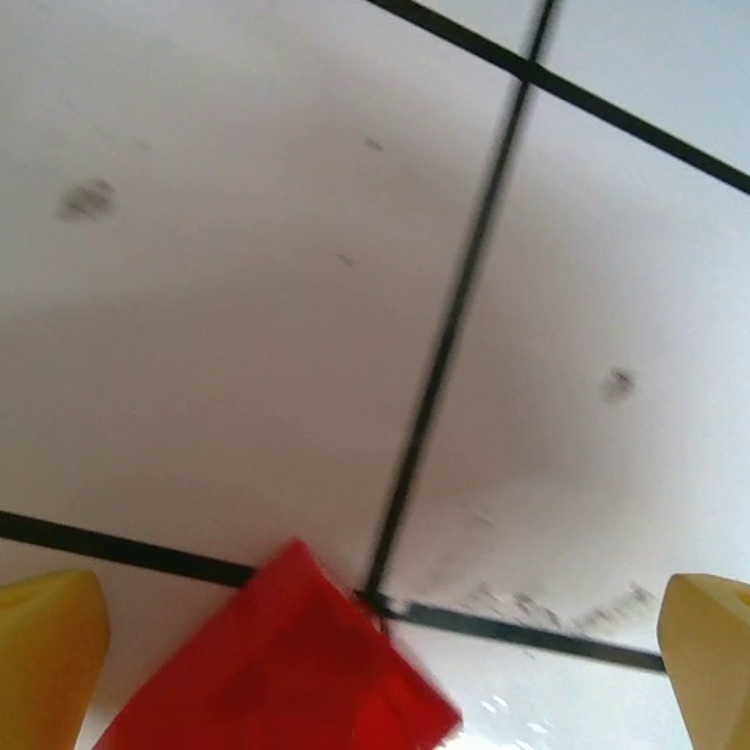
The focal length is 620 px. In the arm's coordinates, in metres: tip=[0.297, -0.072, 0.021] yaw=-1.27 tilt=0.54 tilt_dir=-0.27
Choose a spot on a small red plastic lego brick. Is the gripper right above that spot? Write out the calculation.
Small red plastic lego brick: pixel (288, 671)
Going straight down, the gripper lands at: (357, 575)
Offset right in the picture ≈ -0.015 m
Offset up in the picture ≈ -0.008 m
Picture right, in the arm's axes = (cos(yaw), sin(yaw)) = (cos(-1.27), sin(-1.27)) = (0.296, -0.955)
Picture up, in the arm's axes = (-sin(yaw), cos(yaw)) = (0.955, 0.296)
Move = offset right × picture right + offset up × picture up = -0.015 × (0.296, -0.955) + (-0.008) × (0.955, 0.296) = (-0.012, 0.012) m
Goal = tip + move = (0.297, -0.072) + (-0.012, 0.012) = (0.285, -0.060) m
Distance to move = √((-0.012)² + 0.012²) = 0.017 m
Lined up (within 0.02 m)? 0.017 < 0.02, so yes
